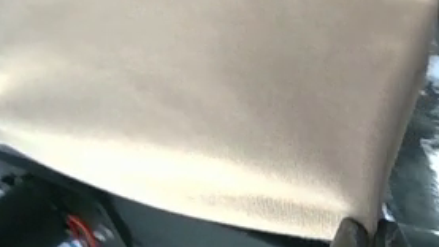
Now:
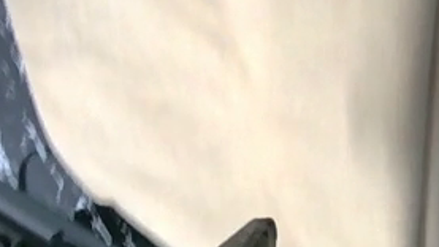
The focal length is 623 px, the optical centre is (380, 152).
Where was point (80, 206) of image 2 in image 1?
hidden
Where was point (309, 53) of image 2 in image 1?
out of view
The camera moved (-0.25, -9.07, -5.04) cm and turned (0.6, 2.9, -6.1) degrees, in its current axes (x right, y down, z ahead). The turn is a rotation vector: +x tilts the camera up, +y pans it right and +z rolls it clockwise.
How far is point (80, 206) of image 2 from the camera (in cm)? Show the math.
Same point in image 1: hidden, so can't triangulate
Depth by eye ≈ 44.3 cm
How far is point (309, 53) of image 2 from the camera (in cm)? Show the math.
Same point in image 1: out of view, so can't triangulate
Depth by eye ≈ 17.6 cm
